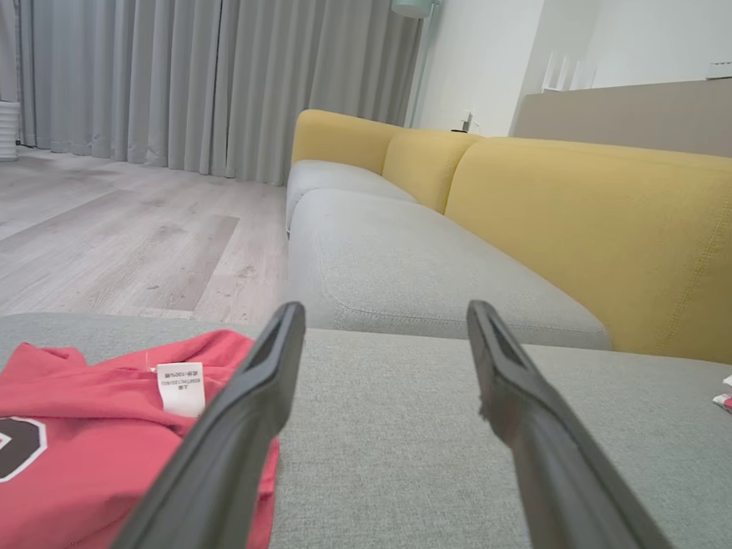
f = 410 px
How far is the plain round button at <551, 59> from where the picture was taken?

I don't see any plain round button in this image.

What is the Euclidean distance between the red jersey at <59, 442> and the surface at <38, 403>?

About 2.8 centimetres

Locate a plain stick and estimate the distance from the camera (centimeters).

The camera can't see the plain stick from here.

